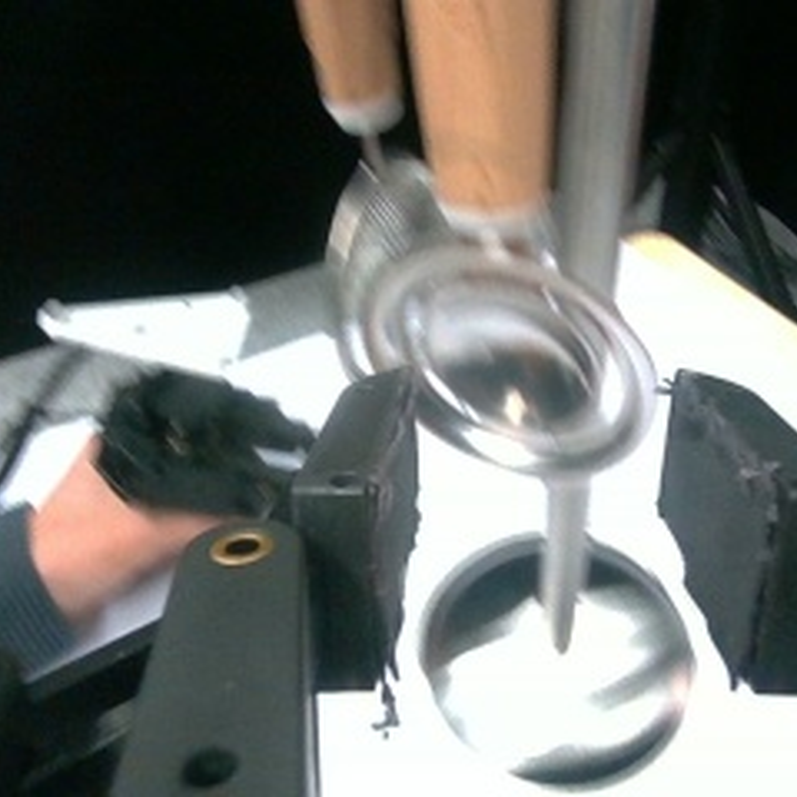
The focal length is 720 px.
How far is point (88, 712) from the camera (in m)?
0.06
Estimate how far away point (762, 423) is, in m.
0.09
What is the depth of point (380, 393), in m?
0.09
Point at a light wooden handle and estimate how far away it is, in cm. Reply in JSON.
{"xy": [370, 97], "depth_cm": 16.3}
